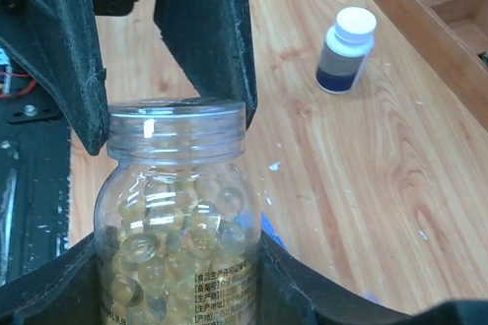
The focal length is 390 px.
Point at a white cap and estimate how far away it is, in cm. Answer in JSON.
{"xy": [355, 24], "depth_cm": 38.6}
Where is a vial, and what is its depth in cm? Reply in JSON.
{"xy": [349, 43], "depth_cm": 39.5}
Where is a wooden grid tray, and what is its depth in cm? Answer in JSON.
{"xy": [430, 11], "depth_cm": 44.2}
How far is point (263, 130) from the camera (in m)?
0.439
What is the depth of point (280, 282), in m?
0.092
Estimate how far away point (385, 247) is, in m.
0.368
